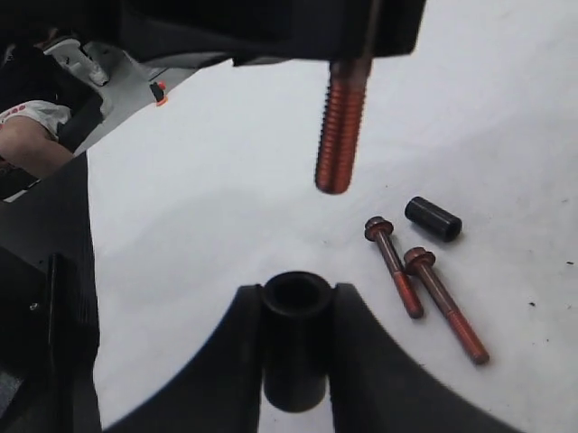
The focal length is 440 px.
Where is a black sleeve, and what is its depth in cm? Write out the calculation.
Location: (295, 361)
Opposite edges: (298, 271), (298, 412)
Apparent span = 412 − 271 = 141 px
Real span ≈ 3.7 cm
Distance from the camera = focal length × real span / apparent span = 440 × 3.7 / 141 = 11.5 cm
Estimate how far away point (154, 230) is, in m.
0.440
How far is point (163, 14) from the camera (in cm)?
9.4
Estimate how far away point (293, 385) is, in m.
0.112
